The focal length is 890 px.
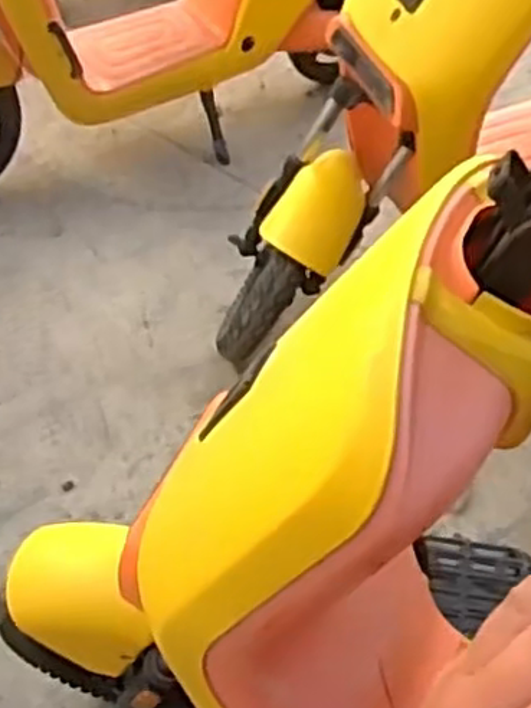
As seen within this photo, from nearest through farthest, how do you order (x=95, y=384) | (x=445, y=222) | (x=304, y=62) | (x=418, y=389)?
(x=418, y=389) → (x=445, y=222) → (x=95, y=384) → (x=304, y=62)

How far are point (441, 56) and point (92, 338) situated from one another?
0.825 m

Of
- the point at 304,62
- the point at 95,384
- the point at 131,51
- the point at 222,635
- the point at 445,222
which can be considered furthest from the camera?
the point at 304,62

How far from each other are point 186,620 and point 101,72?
5.760 feet

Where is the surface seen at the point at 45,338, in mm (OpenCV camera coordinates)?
(-438, -27, 1760)

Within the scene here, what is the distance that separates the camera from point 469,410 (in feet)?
1.422

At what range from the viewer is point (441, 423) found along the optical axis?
0.428 meters

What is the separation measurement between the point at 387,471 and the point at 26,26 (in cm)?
174.0

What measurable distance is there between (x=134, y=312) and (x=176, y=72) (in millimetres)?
621

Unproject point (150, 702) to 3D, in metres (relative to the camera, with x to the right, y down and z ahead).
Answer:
(-0.123, 0.374, 0.908)

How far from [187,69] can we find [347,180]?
0.749 metres

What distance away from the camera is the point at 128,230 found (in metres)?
2.119

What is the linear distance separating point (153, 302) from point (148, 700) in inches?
42.41

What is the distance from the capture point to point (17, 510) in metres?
1.411

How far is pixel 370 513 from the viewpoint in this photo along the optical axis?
1.421ft

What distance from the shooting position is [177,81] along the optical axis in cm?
216.6

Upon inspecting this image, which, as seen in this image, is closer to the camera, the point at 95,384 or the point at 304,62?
the point at 95,384

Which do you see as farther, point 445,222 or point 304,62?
point 304,62

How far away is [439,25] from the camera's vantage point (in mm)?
1326

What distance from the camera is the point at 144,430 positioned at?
1.571m

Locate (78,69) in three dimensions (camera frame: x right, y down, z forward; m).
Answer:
(-0.410, -0.608, 2.009)

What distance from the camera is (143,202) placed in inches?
87.05

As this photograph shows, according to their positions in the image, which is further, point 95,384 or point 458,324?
point 95,384
